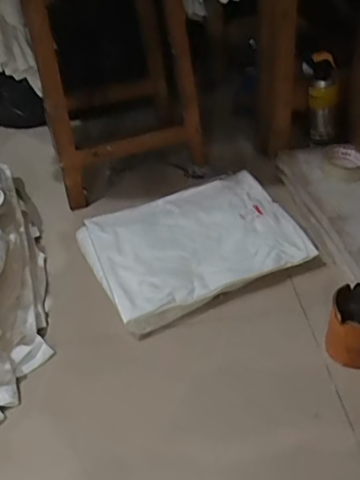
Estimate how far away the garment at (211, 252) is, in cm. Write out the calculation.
Edge pixels: (100, 285), (278, 204)
True span ~ 35.2 cm
Apparent span = sqrt((278 - 100)**2 + (285 - 204)**2) = 196 px
Focal length ~ 470 px
Depth = focal length * true span / apparent span = 470 * 35.2 / 196 = 84.4 cm
